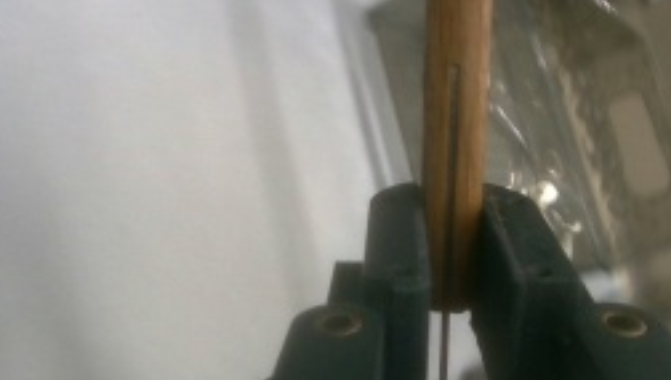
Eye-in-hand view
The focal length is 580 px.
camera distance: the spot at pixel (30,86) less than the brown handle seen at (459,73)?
No.
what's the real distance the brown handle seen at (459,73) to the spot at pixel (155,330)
11.5 cm.
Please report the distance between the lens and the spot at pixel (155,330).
16.1 cm.
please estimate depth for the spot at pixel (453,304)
9.3 cm.
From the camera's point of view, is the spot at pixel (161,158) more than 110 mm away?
Yes.
